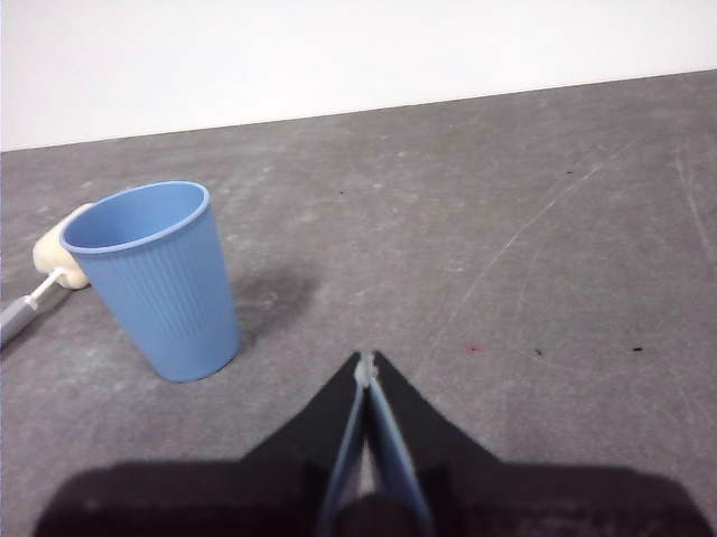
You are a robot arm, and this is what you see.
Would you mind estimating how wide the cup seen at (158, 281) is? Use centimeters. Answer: 7.0 centimeters
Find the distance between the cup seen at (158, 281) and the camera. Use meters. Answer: 0.270 meters
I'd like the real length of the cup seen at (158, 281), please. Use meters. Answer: 0.124 meters
